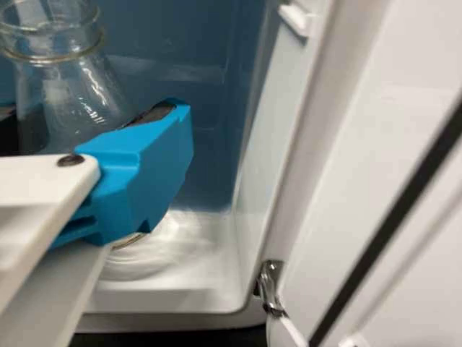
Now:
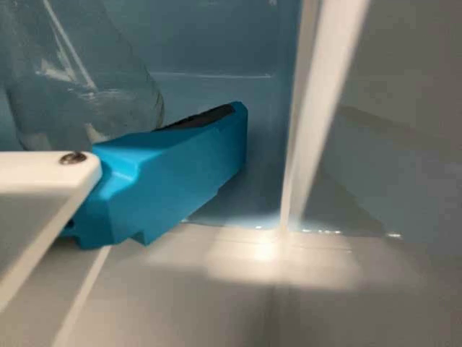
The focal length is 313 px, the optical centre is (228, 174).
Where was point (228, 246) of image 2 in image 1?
[199, 220]
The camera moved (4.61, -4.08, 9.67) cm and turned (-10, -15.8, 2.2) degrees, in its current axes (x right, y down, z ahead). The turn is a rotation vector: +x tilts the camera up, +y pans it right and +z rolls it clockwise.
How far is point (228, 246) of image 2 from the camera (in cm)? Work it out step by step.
Same point in image 1: (199, 220)
Lens distortion: small
Corrected for the turn = (199, 220) rotated by (10, 15.8, -2.2) degrees = (287, 164)
Parallax in y = 164 - 246 = -82 px
Pixels from centre = 164 - 174 = -10 px
Depth = (focal length · move down - pixels from centre · move ahead) / parallax = (313 · (-4.08) - (-10) · 9.67) / (-82) = (-1277.04 - (-96.7)) / (-82) = -1180.34 / (-82) = 14.4 cm
